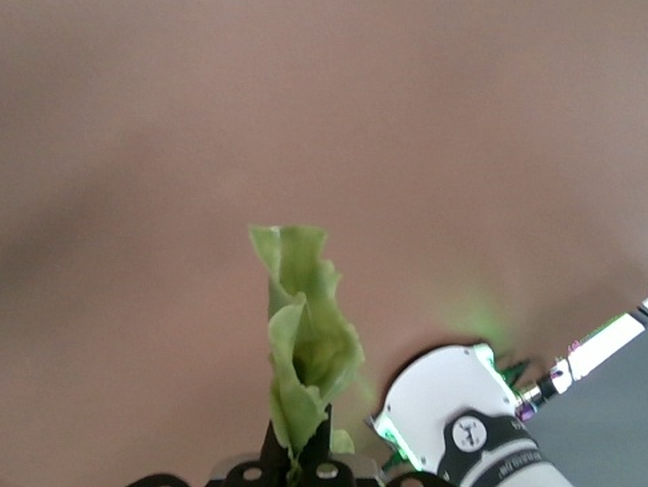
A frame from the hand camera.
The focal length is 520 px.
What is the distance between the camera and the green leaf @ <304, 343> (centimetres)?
14.4cm
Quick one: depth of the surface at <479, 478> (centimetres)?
53.9cm
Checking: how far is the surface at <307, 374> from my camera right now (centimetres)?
14.1cm
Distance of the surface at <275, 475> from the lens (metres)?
0.118m
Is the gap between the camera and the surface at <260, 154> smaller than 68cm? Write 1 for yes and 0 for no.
1
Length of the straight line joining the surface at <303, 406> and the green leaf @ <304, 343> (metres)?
0.017m
